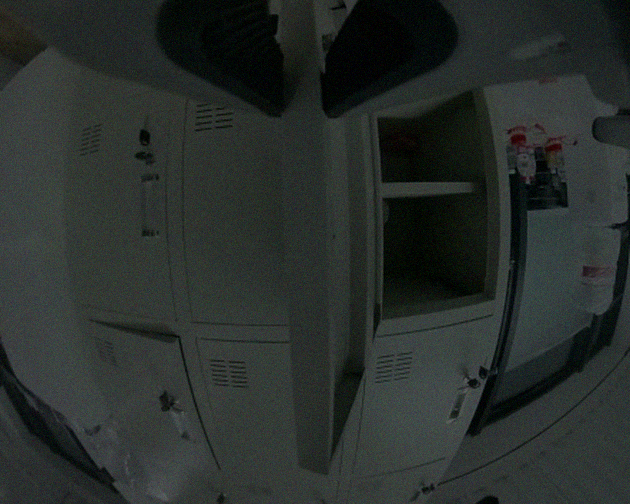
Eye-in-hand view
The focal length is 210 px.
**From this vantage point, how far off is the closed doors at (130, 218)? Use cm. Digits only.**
30.2

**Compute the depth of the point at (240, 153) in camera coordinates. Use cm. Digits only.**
29.5

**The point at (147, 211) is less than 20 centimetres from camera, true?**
No.

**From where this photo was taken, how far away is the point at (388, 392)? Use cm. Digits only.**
37.4

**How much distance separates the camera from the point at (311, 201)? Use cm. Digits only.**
9.8

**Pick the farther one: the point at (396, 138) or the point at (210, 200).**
point at (396, 138)

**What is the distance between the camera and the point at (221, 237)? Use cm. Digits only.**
31.5

